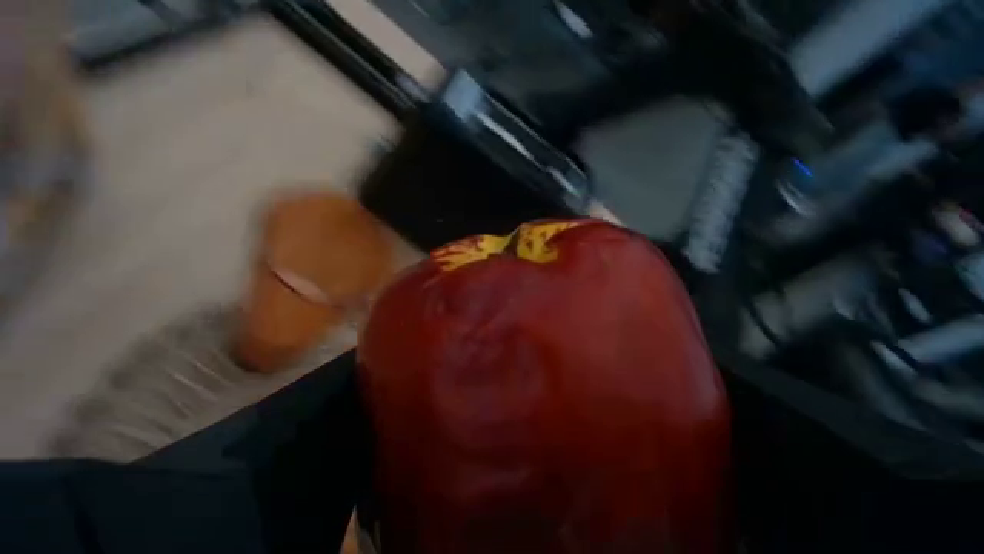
Query: State the distance between the gripper fingertips and the apple.
Result: around 0.04 meters
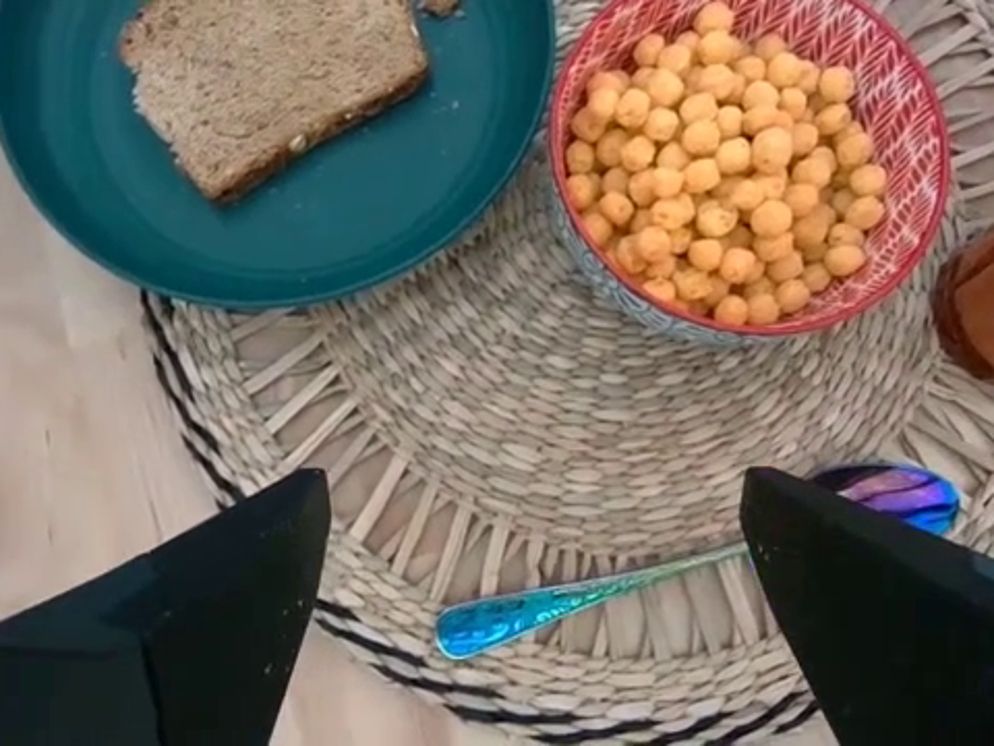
Query: State the distance between the gripper fingertips and the glossy blue spoon at [692, 564].
Result: around 0.14 meters
